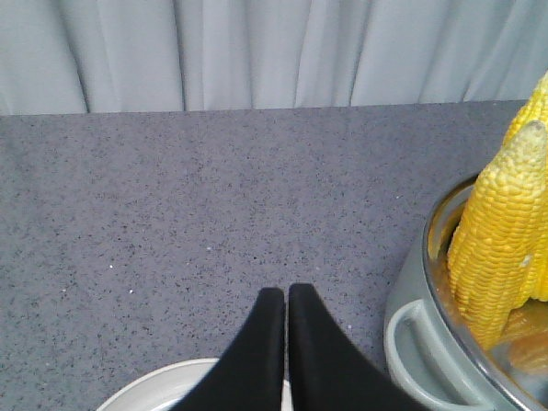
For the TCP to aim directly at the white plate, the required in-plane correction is 0.094 m to the left and 0.185 m down.
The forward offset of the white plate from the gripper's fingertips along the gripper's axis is 0.163 m.
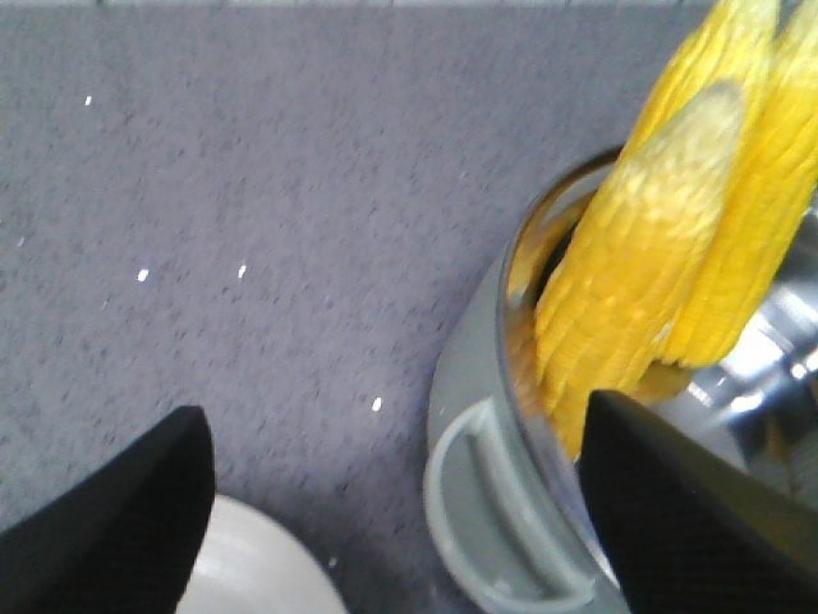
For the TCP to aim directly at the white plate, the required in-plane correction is 0.061 m to the left and 0.155 m down.
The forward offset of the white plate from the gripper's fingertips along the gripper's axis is 0.120 m.
